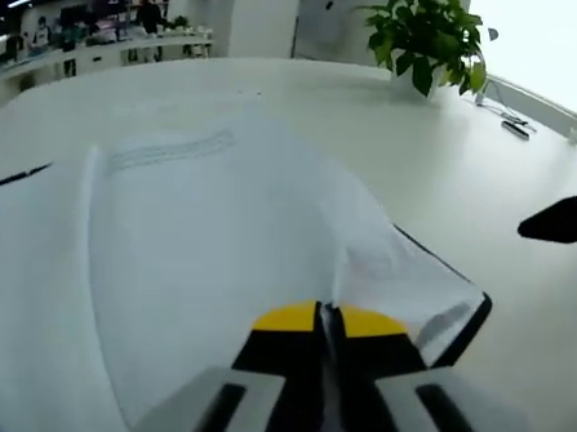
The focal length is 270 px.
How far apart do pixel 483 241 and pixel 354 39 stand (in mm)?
3030

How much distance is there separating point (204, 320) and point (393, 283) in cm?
10.0

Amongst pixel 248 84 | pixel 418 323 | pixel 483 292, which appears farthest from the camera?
pixel 248 84

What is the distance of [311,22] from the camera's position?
2.785 metres

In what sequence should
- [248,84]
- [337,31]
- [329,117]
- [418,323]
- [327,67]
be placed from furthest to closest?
[337,31], [327,67], [248,84], [329,117], [418,323]

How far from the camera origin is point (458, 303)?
0.408 feet

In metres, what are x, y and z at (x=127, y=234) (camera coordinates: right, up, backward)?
(-0.102, -0.014, -0.149)

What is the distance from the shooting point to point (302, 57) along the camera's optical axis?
10.342ft

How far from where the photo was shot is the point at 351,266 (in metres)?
0.148

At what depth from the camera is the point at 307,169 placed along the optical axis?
23.7 centimetres

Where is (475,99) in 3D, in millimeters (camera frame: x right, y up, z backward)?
(827, 504, -917)

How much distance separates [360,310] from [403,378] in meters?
0.044

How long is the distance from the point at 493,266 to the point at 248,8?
2.846 meters

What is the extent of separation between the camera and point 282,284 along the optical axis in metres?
0.136

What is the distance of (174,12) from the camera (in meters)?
4.620

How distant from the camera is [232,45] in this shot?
7.393 feet

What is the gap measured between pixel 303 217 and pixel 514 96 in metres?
2.232

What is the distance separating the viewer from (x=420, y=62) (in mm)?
523

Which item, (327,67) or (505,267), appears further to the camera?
(327,67)

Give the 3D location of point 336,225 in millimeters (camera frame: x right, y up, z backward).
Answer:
(31, -6, -176)

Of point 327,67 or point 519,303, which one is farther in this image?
point 327,67

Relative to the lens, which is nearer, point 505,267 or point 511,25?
point 505,267

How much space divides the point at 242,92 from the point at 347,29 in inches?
110.91
